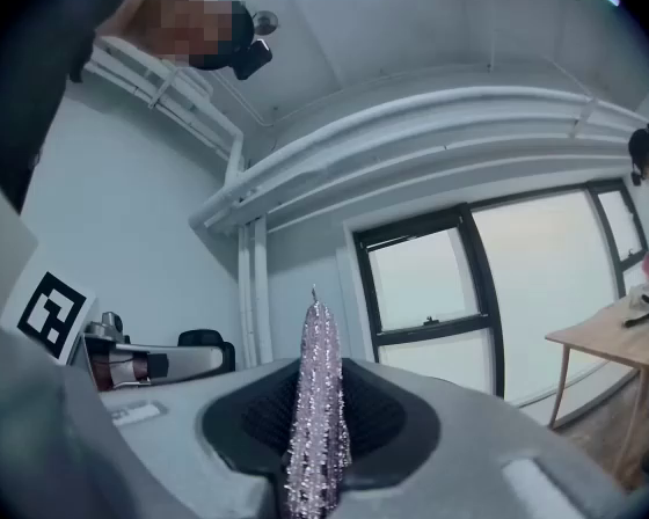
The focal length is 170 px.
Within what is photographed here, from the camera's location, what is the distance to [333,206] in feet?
4.279

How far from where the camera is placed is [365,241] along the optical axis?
1.419 meters

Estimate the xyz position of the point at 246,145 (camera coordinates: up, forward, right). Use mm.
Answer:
(1211, 1583, -822)

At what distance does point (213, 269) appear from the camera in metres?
1.354

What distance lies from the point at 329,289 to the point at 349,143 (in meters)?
0.928

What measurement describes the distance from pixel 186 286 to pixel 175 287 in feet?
0.274

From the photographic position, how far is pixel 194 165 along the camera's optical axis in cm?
134.7

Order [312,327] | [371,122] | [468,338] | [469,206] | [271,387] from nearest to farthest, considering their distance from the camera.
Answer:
[271,387] → [312,327] → [371,122] → [468,338] → [469,206]

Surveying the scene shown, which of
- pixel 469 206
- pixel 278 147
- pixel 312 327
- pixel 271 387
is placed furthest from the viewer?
pixel 278 147

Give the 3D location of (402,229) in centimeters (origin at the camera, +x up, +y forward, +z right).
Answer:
(24.0, 131.1, 62.1)

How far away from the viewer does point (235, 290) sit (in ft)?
4.948

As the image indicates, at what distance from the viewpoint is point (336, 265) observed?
1.193m

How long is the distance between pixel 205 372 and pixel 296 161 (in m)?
0.994

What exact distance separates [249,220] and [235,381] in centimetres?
140.5

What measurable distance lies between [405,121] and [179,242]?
166.5 centimetres

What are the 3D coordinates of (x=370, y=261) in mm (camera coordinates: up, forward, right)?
(-13, 1429, 383)

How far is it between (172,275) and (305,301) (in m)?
0.998

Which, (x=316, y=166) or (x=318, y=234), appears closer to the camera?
(x=316, y=166)

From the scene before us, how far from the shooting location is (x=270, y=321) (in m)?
1.332

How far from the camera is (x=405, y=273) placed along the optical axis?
1.306 metres

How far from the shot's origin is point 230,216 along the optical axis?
1281 millimetres

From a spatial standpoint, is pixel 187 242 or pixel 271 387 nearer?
pixel 271 387

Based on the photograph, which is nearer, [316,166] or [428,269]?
[316,166]
